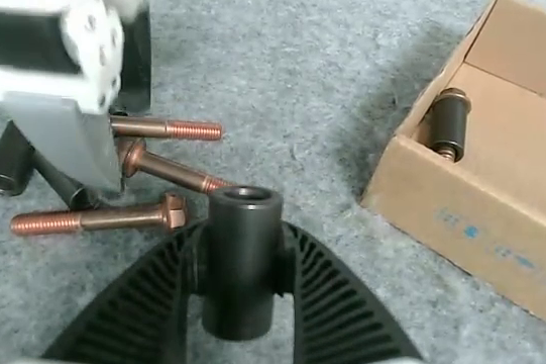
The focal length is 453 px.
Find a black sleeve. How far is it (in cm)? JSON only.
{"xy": [240, 278], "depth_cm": 11.7}
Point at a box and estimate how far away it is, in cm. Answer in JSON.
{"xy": [498, 208], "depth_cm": 16.9}
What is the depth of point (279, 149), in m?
0.238
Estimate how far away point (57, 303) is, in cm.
17.8
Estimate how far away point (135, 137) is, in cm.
22.1
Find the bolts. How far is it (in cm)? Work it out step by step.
Pixel: (98, 220)
Endpoints: (12, 217), (186, 210)
Size in pixels = √((186 - 12)² + (217 - 210)²) = 174 px
Physical size ≈ 7.2 cm
Distance = focal length · physical size / size in pixels = 453 · 7.2 / 174 = 18.7 cm
